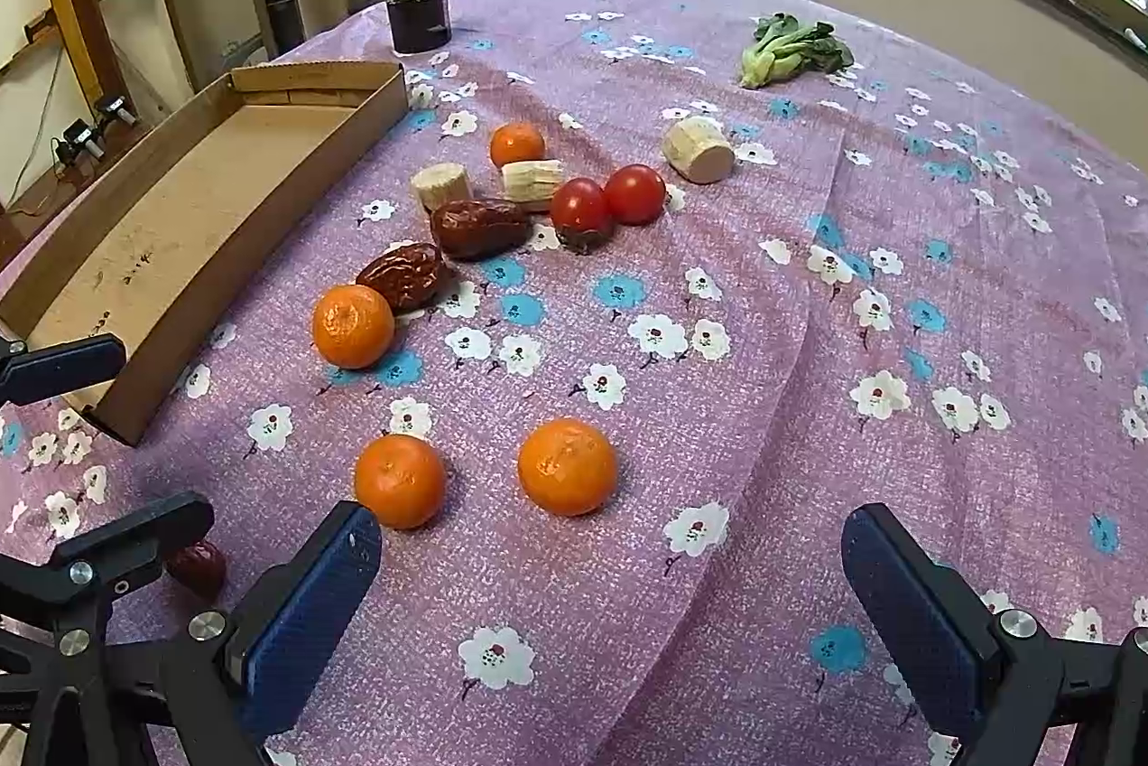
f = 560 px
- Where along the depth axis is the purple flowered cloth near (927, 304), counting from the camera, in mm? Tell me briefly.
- The purple flowered cloth near (927, 304) sits 265 millimetres from the camera.
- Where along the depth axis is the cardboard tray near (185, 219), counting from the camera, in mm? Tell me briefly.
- The cardboard tray near (185, 219) sits 294 millimetres from the camera.
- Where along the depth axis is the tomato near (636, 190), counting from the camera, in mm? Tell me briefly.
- The tomato near (636, 190) sits 274 millimetres from the camera.
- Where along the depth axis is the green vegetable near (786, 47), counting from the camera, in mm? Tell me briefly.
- The green vegetable near (786, 47) sits 407 millimetres from the camera.
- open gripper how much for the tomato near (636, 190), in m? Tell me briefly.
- Side to side, the width of the tomato near (636, 190) is about 0.030 metres.
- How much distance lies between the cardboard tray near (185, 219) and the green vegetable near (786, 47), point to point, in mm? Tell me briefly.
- distance from the cardboard tray near (185, 219) to the green vegetable near (786, 47) is roughly 486 millimetres
